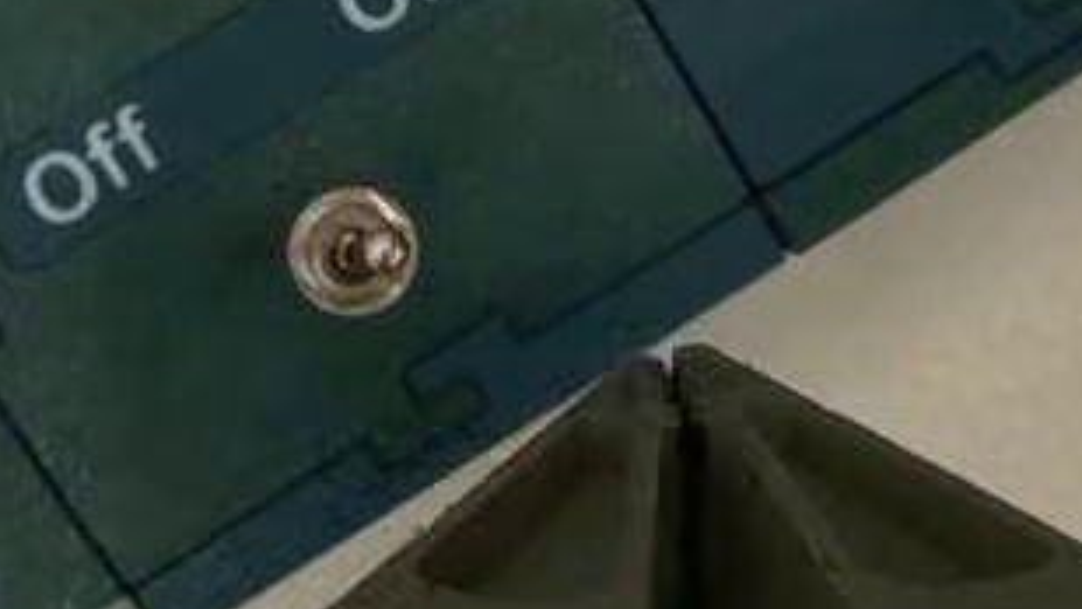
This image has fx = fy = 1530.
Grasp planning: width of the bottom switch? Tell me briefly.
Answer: Somewhere near 0.7 in.
